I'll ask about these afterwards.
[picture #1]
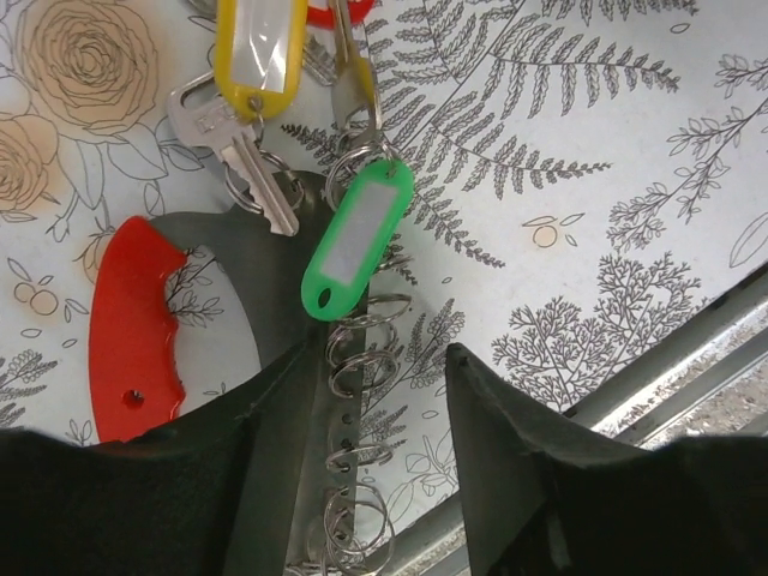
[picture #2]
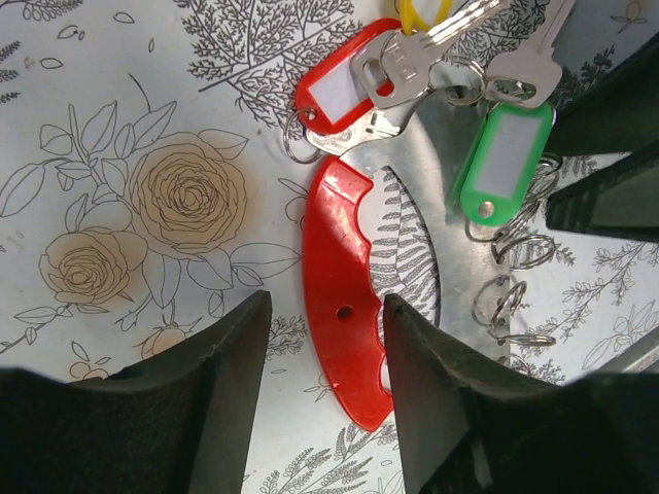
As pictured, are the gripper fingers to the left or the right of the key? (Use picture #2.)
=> left
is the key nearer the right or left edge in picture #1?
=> left
